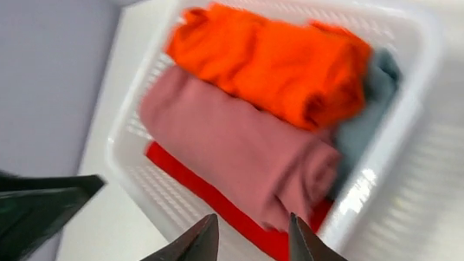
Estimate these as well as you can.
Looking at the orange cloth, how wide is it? about 7.8 centimetres
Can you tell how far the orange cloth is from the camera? about 28.8 centimetres
